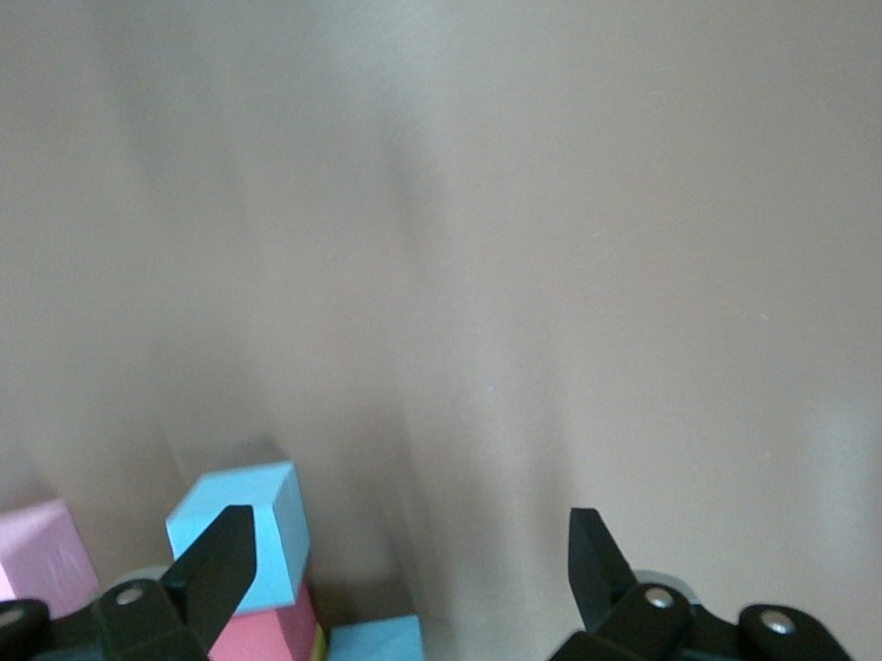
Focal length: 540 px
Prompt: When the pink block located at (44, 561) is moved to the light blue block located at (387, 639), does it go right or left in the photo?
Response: Right.

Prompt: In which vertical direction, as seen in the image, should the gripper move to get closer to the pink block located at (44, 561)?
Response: Down.

